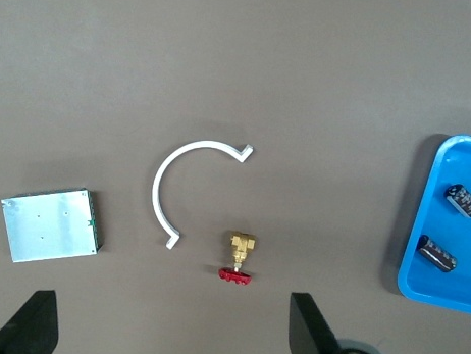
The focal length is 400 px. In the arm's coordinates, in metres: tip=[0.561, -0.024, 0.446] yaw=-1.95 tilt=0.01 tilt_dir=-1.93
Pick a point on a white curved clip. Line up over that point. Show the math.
White curved clip: at (241, 155)
Spot straight below the gripper: (190, 179)
Gap right in the picture ≈ 0.077 m
Gap up in the picture ≈ 0.037 m
Picture right, in the arm's axes = (cos(yaw), sin(yaw)) = (cos(-1.95), sin(-1.95)) = (-0.370, -0.929)
Picture up, in the arm's axes = (-sin(yaw), cos(yaw)) = (0.929, -0.370)
Move = gap right × picture right + gap up × picture up = 0.077 × (-0.370, -0.929) + 0.037 × (0.929, -0.370) = (0.006, -0.085) m
Goal = tip + move = (0.561, -0.024) + (0.006, -0.085) = (0.567, -0.109) m
Distance to move = √(0.006² + (-0.085)²) = 0.085 m
Lined up before moving (within 0.02 m)? 0.085 ≥ 0.02, so no
